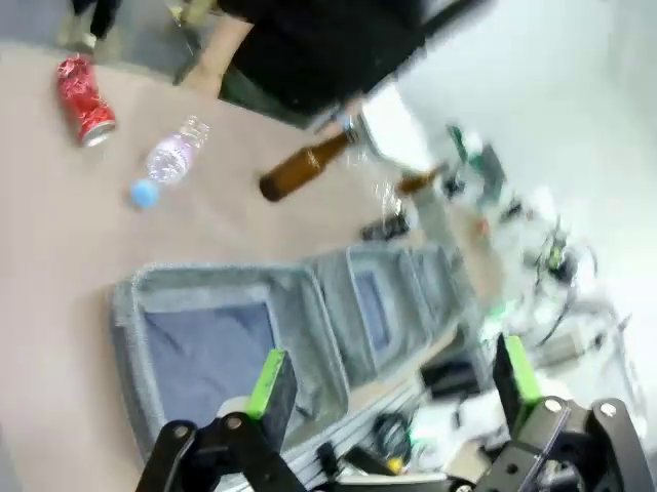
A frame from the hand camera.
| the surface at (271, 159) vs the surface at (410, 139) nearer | surface at (271, 159) |
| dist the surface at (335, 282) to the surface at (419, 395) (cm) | 74.2 |
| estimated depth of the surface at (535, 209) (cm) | 181.6 |
